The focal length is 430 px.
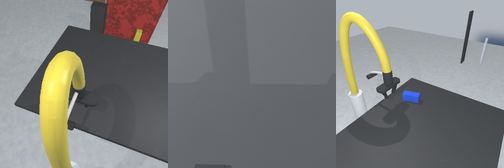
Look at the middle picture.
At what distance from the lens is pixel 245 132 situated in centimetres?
24.8

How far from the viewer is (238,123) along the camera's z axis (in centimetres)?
24.4

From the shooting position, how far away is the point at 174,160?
27.4cm

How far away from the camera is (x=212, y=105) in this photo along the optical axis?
23.6 cm

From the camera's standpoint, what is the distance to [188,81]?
0.23 metres

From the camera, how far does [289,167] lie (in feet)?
0.88
